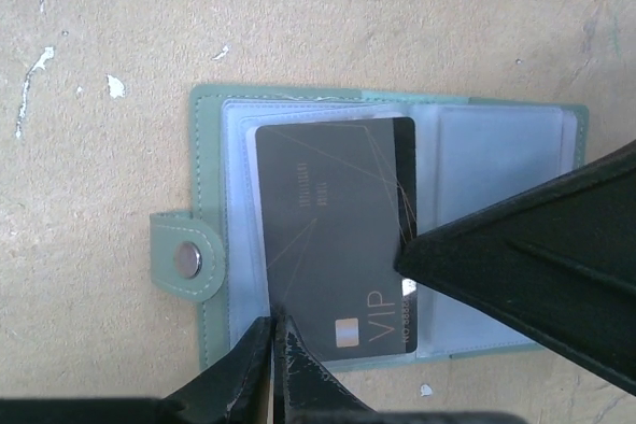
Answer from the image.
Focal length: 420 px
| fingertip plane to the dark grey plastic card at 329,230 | 1.0 in. |
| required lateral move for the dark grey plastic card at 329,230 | Right. |
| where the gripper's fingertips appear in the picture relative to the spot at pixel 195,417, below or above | Above. |
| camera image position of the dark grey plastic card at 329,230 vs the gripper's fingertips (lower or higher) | Higher. |
